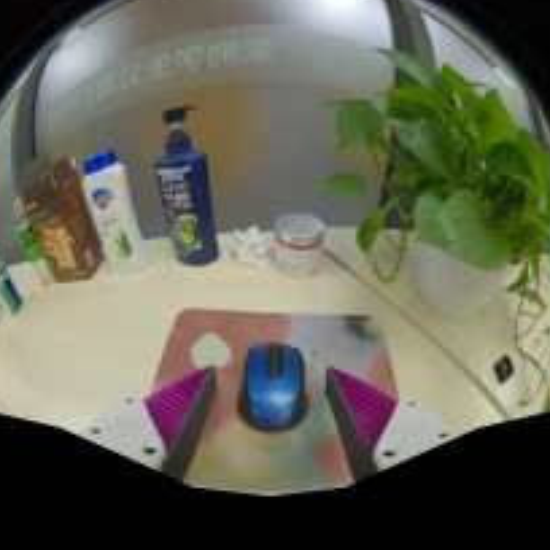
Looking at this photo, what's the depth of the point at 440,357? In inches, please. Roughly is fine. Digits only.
9
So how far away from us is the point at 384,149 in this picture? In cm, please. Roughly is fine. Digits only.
27
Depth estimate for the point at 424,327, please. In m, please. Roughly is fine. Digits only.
0.26
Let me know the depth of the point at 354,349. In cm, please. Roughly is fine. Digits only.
25
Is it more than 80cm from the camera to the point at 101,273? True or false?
False.
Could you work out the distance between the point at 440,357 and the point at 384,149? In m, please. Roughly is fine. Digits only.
0.29
